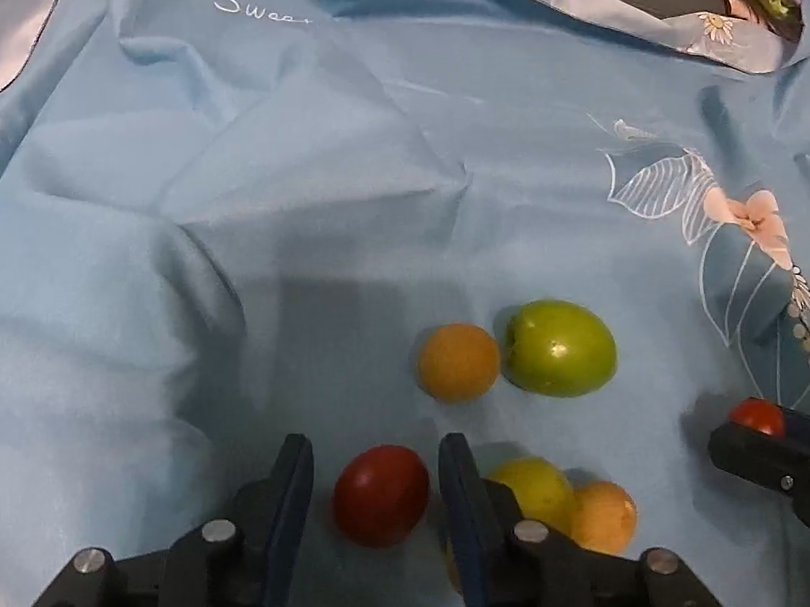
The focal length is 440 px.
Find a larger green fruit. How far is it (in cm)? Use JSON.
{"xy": [561, 347], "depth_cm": 13.4}
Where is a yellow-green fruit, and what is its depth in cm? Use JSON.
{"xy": [534, 484], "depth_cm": 10.8}
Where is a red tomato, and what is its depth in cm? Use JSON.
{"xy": [380, 495], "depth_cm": 11.1}
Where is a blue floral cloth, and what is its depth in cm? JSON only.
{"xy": [166, 226], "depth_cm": 12.7}
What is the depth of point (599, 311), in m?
0.173
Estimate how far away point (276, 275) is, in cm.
15.1
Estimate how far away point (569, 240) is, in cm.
18.1
